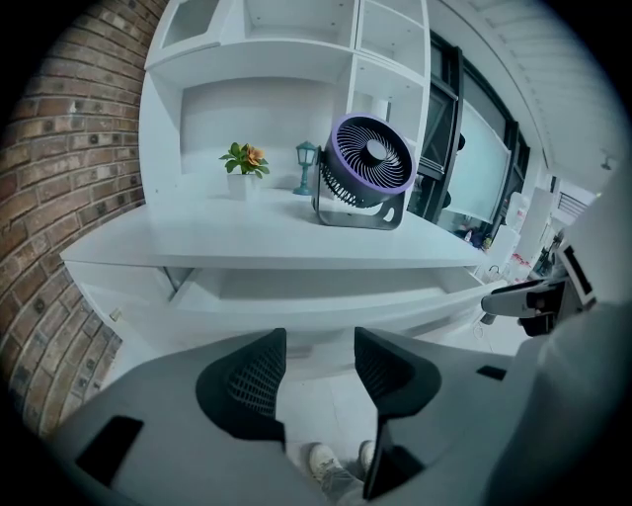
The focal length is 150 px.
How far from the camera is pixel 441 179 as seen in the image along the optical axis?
108.2 centimetres

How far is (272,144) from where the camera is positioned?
1.925 ft

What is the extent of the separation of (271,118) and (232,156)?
1.476ft

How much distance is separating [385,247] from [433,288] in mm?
270

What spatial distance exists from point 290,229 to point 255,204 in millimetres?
182

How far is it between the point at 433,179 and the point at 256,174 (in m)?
1.57

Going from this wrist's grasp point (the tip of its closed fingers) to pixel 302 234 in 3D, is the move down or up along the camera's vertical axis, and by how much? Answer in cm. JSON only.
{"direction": "up", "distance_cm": 8.0}

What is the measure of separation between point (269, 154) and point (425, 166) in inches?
49.15

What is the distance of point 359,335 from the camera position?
87mm

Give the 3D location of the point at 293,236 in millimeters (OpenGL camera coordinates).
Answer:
(-31, 23, -192)

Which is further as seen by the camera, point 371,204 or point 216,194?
point 216,194

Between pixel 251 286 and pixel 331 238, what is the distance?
0.625 ft

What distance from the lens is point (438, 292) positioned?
0.32 m

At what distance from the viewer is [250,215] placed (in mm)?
254

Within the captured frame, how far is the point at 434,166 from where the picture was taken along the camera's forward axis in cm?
101.5

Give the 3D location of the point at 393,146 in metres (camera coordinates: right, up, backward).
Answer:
(0.136, 0.192, -0.217)

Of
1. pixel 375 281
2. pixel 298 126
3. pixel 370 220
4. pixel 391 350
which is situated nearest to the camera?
pixel 391 350

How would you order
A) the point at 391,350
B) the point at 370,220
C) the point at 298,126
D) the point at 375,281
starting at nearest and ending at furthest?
the point at 391,350
the point at 370,220
the point at 375,281
the point at 298,126

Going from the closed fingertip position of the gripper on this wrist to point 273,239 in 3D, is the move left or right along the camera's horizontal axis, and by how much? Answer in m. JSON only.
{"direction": "left", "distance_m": 0.063}

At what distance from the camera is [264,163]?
33.8cm

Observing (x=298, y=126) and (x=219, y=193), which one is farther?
(x=298, y=126)

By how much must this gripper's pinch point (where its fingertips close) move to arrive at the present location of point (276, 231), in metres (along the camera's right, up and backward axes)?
(-0.064, 0.085, -0.092)

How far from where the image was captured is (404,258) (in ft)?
0.57

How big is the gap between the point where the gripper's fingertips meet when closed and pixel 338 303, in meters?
0.17

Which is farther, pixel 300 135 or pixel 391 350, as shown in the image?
pixel 300 135

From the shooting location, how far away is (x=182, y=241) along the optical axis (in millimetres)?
151

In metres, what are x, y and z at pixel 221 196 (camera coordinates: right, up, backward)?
(-0.299, 0.182, -0.405)
